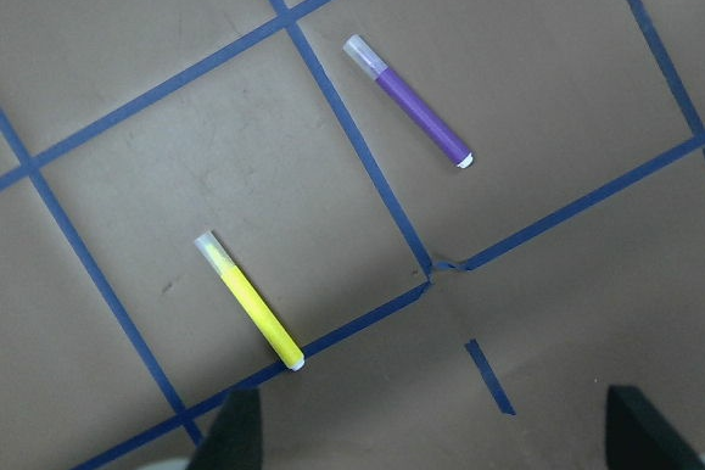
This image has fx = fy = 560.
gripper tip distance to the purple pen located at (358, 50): 31.8 cm
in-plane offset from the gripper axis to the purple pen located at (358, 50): left 3.9 cm, up 13.5 cm
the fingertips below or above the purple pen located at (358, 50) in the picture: below
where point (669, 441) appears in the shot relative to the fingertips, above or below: below
